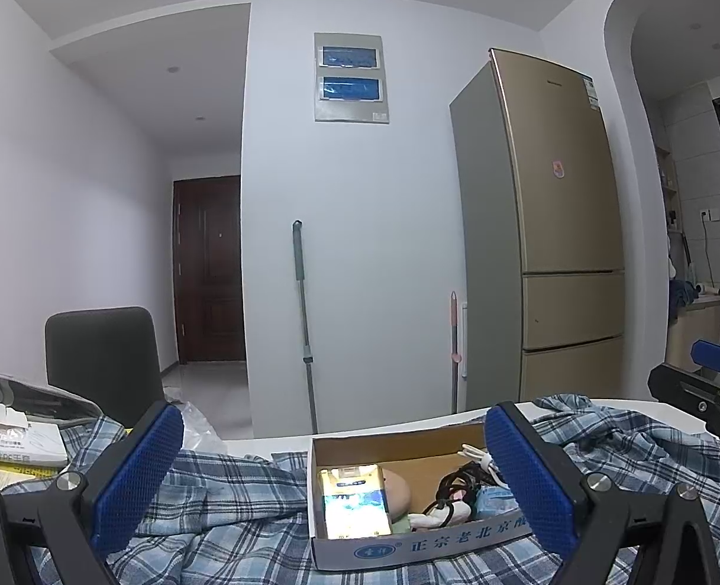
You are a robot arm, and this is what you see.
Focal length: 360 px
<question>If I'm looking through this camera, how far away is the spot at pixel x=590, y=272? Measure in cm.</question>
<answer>113.2 cm, roughly.</answer>
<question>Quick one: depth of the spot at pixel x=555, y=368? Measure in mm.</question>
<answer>Approximately 1121 mm.</answer>
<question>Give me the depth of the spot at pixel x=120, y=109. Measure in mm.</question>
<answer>It's 2295 mm away.</answer>
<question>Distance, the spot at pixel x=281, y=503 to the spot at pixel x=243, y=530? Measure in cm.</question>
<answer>It's about 5.3 cm.</answer>
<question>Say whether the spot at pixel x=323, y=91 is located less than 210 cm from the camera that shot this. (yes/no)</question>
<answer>Yes</answer>
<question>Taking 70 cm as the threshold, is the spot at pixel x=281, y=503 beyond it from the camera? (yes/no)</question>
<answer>No</answer>
